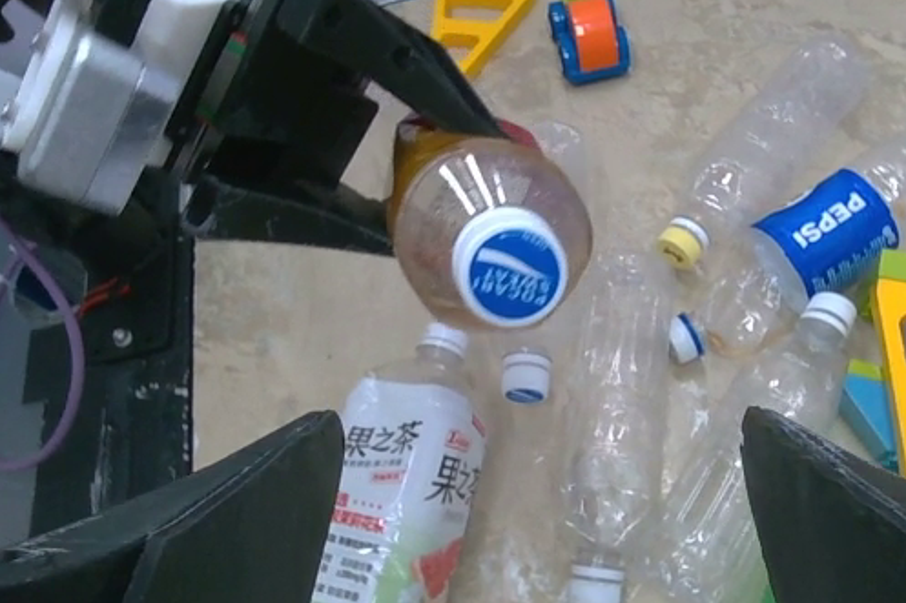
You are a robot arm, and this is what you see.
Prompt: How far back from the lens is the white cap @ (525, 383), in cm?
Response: 44.7 cm

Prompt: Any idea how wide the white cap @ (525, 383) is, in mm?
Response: 31 mm

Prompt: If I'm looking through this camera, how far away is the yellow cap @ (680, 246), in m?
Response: 0.474 m

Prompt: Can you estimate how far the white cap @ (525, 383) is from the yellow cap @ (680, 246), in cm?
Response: 13.8 cm

